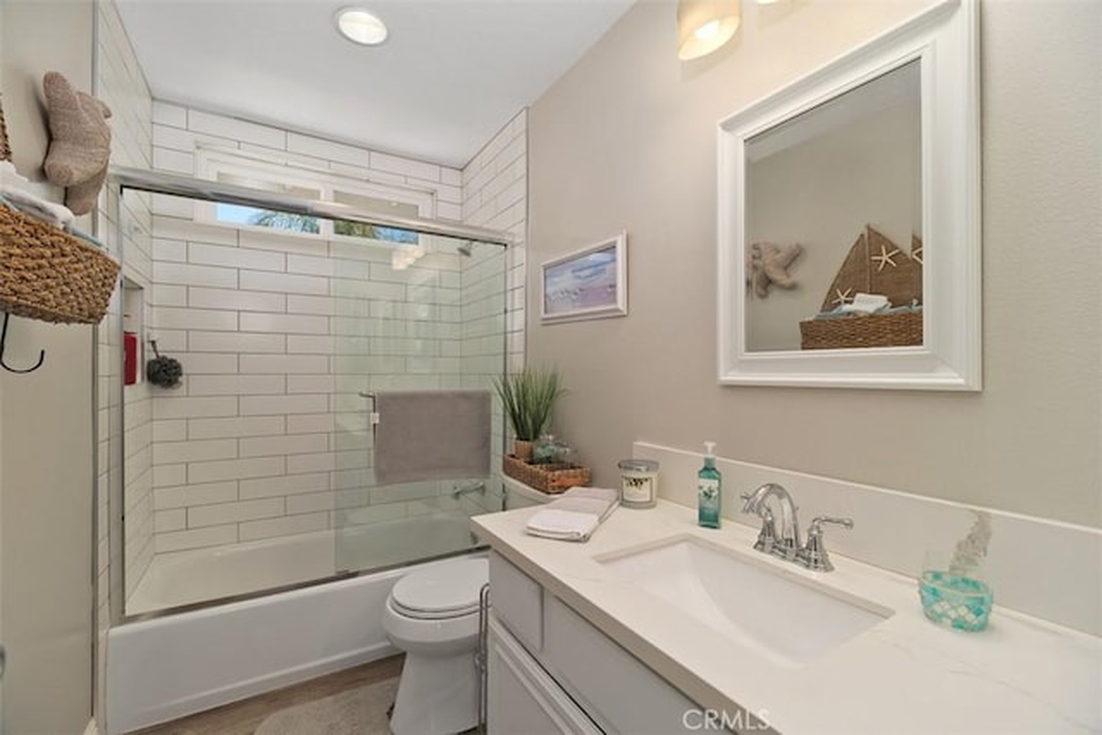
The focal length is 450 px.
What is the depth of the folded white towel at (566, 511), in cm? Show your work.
Edges: (525, 532), (617, 492)
Actual size ≈ 25.1 cm
Size in the image = √((617 - 525)² + (532 - 492)²) = 100 px
Depth = focal length · actual size / size in the image = 450 · 25.1 / 100 = 113.0 cm
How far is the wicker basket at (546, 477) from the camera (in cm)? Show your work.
Edges: (502, 470), (589, 483)
Actual size ≈ 31.6 cm
Size in the image = √((589 - 502)² + (483 - 470)²) = 88 px
Depth = focal length · actual size / size in the image = 450 · 31.6 / 88 = 161.6 cm
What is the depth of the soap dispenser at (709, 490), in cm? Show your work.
Edges: (709, 441), (709, 528)
Actual size ≈ 21.7 cm
Size in the image = 528 - 441 = 87 px
Depth = focal length · actual size / size in the image = 450 · 21.7 / 87 = 112.2 cm
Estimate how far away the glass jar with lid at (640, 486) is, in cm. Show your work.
Edges: (638, 458), (638, 508)
Actual size ≈ 14.1 cm
Size in the image = 508 - 458 = 50 px
Depth = focal length · actual size / size in the image = 450 · 14.1 / 50 = 126.9 cm
